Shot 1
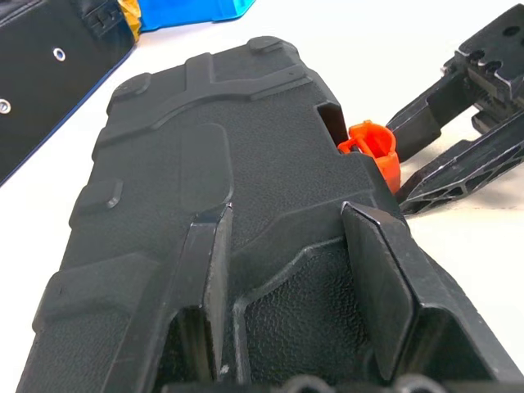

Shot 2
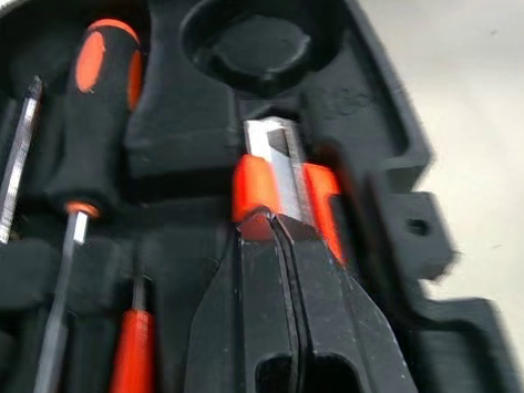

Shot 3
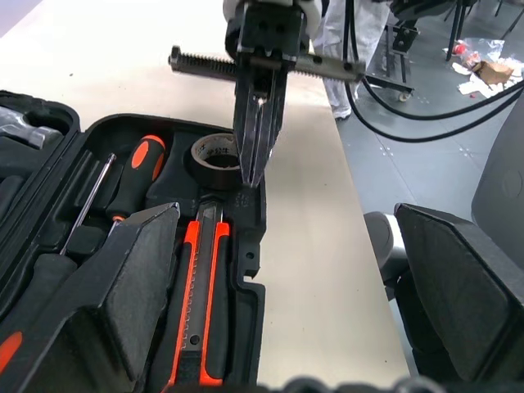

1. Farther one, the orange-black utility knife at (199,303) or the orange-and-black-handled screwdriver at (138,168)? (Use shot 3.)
the orange-and-black-handled screwdriver
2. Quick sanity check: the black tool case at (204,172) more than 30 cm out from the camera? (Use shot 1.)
no
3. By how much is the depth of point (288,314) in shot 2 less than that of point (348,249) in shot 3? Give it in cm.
18.3 cm
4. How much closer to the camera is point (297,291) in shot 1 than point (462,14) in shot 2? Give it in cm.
9.8 cm
